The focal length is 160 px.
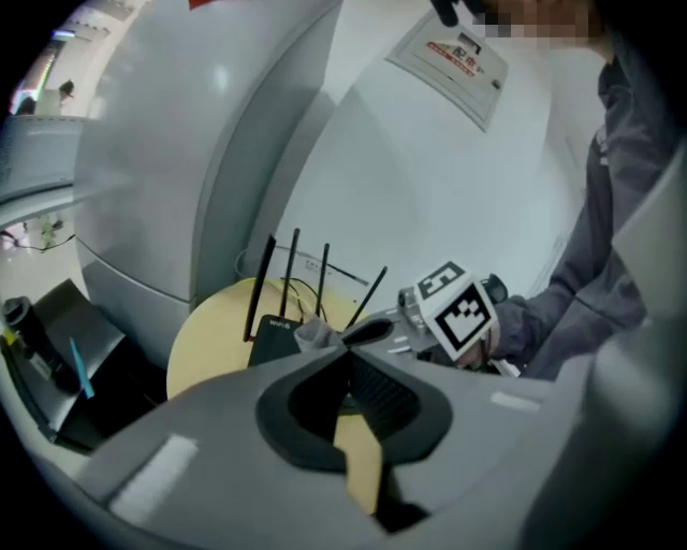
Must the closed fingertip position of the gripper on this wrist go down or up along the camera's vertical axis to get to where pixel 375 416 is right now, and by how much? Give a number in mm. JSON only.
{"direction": "down", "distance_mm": 34}

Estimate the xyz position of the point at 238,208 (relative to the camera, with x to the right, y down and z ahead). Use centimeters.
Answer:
(-34.0, -20.5, 44.0)

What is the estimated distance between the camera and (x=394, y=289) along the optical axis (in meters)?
0.638

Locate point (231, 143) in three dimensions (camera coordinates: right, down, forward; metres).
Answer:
(-0.213, -0.242, 0.214)

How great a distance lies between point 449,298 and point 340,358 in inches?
4.05

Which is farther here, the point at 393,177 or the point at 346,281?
the point at 346,281

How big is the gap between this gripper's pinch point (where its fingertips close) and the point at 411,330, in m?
0.080

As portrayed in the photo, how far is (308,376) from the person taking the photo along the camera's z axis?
0.068 m

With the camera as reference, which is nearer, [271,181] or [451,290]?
[451,290]

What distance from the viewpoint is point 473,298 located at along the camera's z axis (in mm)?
125

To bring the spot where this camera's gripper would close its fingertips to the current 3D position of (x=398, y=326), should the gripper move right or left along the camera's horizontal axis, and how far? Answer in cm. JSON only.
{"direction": "right", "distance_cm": 5.4}

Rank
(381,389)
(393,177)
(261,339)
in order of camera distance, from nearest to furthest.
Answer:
(381,389)
(261,339)
(393,177)

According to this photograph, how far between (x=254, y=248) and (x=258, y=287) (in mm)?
600

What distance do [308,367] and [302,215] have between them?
52.3cm

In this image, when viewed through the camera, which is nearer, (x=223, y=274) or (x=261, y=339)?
(x=261, y=339)

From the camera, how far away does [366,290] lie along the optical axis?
61.4 cm

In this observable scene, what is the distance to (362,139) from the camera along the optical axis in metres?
0.429

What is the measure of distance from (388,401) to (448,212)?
64.7 centimetres

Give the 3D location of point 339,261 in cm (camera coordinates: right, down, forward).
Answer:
(-2.3, -4.3, 58.7)

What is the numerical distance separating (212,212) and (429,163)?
65.0 cm

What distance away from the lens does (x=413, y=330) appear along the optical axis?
159 millimetres

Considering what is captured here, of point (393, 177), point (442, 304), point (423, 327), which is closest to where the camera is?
point (442, 304)

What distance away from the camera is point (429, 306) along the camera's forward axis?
0.136m

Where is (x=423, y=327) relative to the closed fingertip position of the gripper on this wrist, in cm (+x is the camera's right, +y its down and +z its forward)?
(7.0, 0.1, 3.9)

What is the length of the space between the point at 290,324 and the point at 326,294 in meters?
0.263

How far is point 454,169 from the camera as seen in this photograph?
1.509 ft

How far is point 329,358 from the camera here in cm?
9.0
